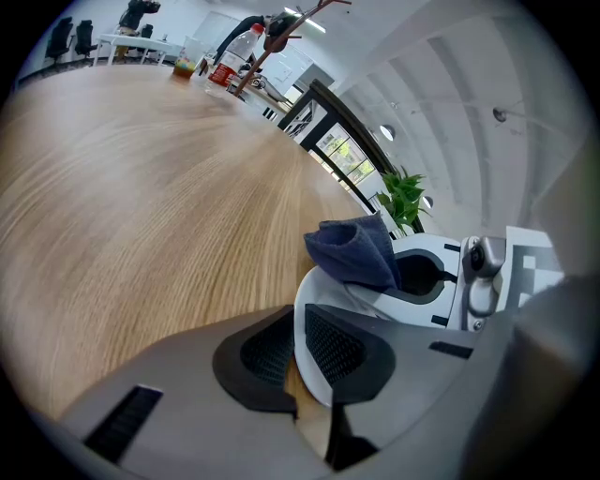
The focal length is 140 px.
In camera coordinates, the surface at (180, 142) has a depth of 4.4 in.
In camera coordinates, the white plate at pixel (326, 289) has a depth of 5.6 in.
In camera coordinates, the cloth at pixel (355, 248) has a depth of 3.5 in.
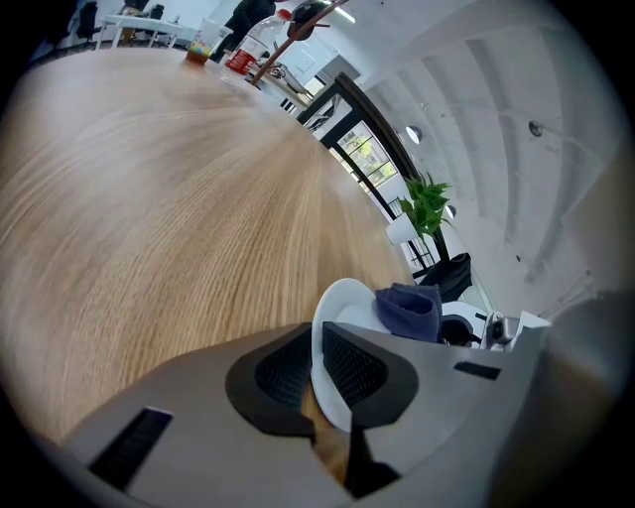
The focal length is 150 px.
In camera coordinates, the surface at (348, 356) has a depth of 3.0 in.
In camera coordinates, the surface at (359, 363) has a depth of 2.6 in.
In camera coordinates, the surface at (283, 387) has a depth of 2.5 in.
